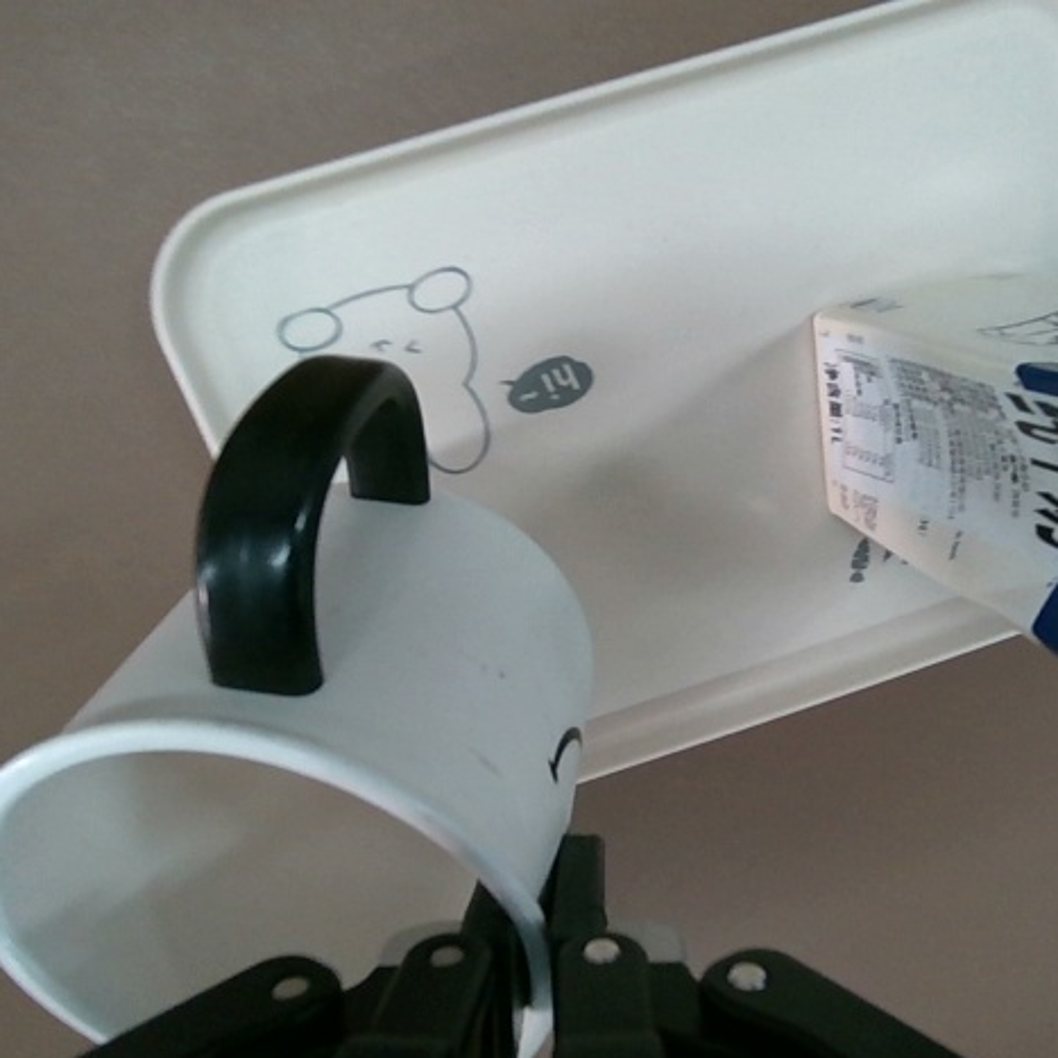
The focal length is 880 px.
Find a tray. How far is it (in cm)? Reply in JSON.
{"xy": [592, 270], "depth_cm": 27.2}
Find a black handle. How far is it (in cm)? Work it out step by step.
Position in the image: (331, 408)
Opposite edges: (211, 670), (388, 365)
Apparent size = √((388 − 211)² + (670 − 365)²) = 353 px
Actual size ≈ 4.9 cm
Depth = focal length × actual size / apparent size = 880 × 4.9 / 353 = 12.2 cm
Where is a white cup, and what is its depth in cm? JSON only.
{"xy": [216, 825], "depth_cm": 17.6}
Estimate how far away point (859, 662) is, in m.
0.336
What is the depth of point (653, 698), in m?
0.328
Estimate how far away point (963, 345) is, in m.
0.220
